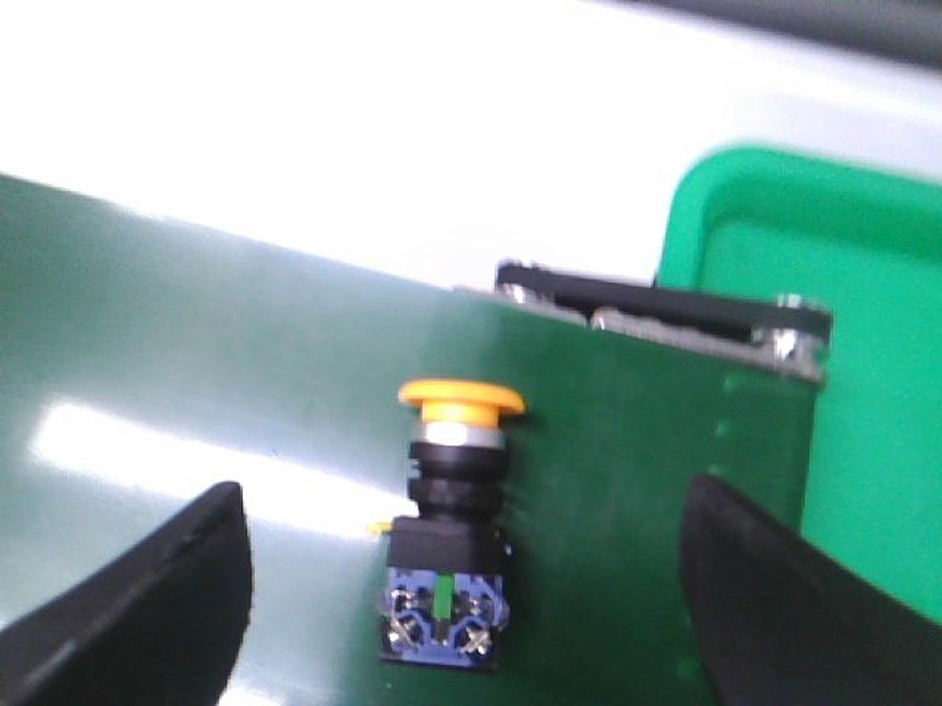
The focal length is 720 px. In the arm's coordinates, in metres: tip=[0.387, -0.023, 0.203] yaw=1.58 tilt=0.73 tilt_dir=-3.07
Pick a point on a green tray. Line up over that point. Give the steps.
Green tray: at (767, 224)
Spot straight below the gripper: (498, 569)
Error right in the image ≈ 0.122 m
Error up in the image ≈ 0.145 m
Image right, in the arm's axes = (cos(yaw), sin(yaw)) = (cos(1.58), sin(1.58)) = (-0.009, 1.000)
Image up, in the arm's axes = (-sin(yaw), cos(yaw)) = (-1.000, -0.009)
Move = error right × image right + error up × image up = 0.122 × (-0.009, 1.000) + 0.145 × (-1.000, -0.009) = (-0.146, 0.121) m
New position = tip + move = (0.387, -0.023) + (-0.146, 0.121) = (0.241, 0.098) m
Length of the move = √((-0.146)² + 0.121²) = 0.190 m
Lined up before moving (within 0.02 m)? 0.190 ≥ 0.02, so no
